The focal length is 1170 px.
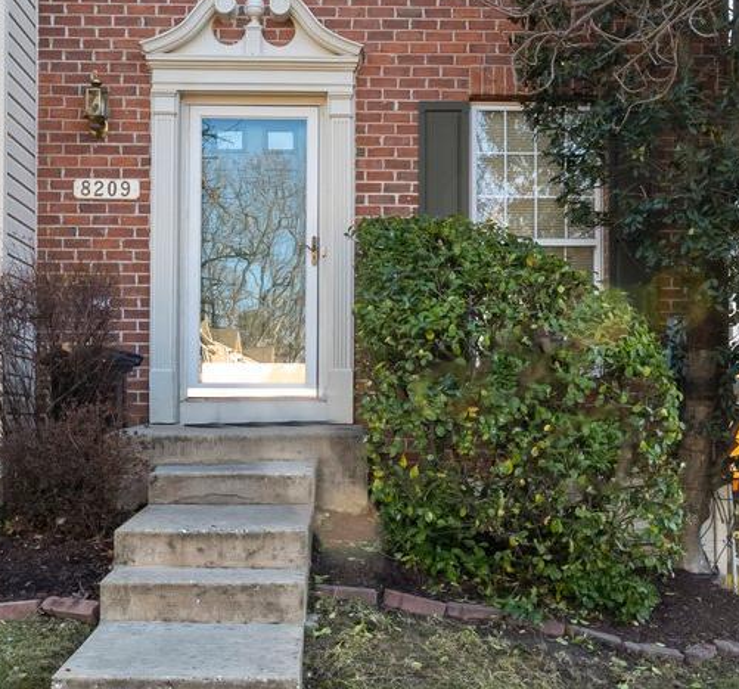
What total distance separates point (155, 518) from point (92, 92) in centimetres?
305

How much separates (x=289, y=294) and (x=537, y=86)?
199cm

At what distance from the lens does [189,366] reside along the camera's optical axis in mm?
7332

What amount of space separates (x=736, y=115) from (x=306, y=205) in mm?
2695

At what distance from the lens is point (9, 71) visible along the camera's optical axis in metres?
6.94

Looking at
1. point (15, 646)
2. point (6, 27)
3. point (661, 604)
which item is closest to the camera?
point (15, 646)

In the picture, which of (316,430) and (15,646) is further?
(316,430)

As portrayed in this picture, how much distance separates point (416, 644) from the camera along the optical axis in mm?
4672

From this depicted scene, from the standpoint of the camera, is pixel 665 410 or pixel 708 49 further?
pixel 708 49

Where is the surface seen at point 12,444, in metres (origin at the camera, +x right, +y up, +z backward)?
(-1.79, -0.51, -6.02)

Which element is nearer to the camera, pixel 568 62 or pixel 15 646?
pixel 15 646

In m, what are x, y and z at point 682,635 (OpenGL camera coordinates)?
(1.44, -1.34, -5.27)

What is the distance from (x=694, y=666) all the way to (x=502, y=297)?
181cm

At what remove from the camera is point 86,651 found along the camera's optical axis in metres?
4.13

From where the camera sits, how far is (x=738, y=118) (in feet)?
19.9

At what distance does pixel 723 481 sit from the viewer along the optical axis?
640cm

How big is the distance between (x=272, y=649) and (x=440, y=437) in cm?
137

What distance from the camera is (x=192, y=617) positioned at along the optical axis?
4661 millimetres

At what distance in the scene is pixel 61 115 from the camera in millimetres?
7427

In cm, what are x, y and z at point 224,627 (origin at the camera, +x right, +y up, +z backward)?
(-55, -110, -455)

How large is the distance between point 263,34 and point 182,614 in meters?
4.00

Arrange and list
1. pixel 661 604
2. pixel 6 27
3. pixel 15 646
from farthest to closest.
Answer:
pixel 6 27 > pixel 661 604 > pixel 15 646

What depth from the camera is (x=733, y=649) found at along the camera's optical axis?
5.15m
